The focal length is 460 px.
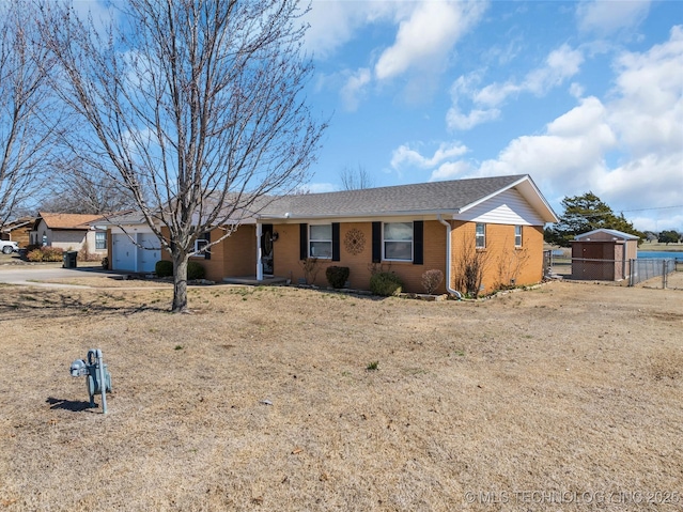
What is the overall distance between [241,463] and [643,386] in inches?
183

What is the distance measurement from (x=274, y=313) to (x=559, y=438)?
7233 millimetres

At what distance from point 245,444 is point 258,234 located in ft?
41.4

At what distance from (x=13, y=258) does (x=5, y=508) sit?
38.4 m

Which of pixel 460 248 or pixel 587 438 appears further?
pixel 460 248

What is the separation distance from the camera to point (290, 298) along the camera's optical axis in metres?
12.6

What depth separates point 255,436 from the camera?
399cm

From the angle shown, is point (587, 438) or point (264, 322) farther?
point (264, 322)

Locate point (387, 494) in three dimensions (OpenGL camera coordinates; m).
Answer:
(0.31, -1.62, -3.12)

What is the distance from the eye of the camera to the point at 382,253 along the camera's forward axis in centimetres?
1420

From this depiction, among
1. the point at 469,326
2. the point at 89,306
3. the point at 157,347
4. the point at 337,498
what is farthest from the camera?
the point at 89,306

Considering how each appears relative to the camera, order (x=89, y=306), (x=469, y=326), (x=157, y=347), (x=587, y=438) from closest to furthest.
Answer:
1. (x=587, y=438)
2. (x=157, y=347)
3. (x=469, y=326)
4. (x=89, y=306)

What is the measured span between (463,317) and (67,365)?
7.49 m

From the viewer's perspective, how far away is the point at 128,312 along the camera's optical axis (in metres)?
10.3

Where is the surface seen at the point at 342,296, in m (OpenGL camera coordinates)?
(0.03, -1.17, -13.22)

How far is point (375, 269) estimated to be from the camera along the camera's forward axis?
14.2 metres

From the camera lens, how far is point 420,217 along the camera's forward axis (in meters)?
13.3

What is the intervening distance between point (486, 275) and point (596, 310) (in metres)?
3.99

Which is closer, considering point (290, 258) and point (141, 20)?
point (141, 20)

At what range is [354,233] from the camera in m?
14.8

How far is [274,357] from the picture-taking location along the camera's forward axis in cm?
663

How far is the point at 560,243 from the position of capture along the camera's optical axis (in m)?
34.8

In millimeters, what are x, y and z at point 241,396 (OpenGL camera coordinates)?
(-1098, -1531, -5014)
